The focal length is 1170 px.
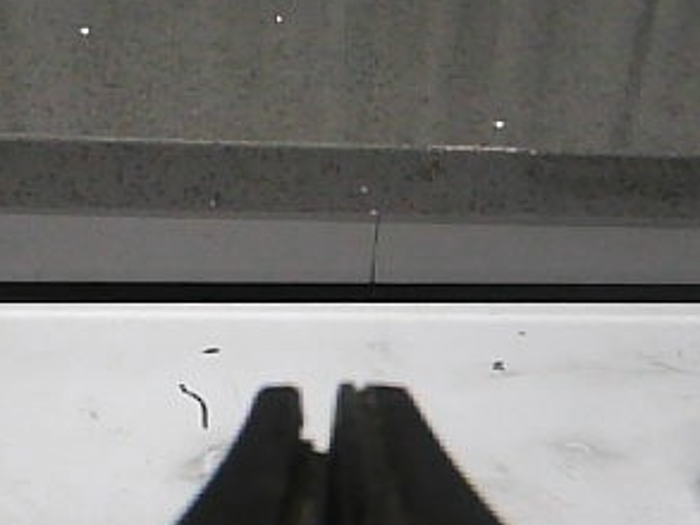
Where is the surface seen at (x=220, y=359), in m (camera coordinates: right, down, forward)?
(-0.064, 0.048, 0.587)

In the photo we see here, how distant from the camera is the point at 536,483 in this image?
0.524 meters

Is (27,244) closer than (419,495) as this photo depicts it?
No

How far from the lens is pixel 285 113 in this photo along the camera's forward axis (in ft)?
2.027

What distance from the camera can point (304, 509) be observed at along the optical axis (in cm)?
10.1

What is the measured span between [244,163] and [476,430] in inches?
6.83

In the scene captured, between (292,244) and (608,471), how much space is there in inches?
7.72

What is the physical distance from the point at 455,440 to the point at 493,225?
5.14 inches

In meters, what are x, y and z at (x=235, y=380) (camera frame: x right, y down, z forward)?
(-0.056, 0.057, 0.573)

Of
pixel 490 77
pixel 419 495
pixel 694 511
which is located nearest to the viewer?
pixel 419 495

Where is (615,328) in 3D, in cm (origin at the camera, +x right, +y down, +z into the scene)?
(14.3, 3.5, 63.8)

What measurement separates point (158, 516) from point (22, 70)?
0.906ft

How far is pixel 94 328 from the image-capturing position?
60.1cm

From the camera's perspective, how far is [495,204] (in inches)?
24.10

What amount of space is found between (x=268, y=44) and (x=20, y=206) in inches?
7.66

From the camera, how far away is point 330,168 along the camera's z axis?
1.943 feet

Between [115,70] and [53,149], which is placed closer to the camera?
[53,149]

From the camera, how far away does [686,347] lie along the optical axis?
62.7 centimetres

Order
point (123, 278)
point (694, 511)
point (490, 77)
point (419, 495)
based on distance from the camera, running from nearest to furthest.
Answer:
point (419, 495)
point (694, 511)
point (123, 278)
point (490, 77)

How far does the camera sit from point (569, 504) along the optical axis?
1.685 ft

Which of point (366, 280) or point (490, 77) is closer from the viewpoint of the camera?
point (366, 280)

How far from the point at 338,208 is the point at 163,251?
0.094 metres

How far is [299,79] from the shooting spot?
0.658 m
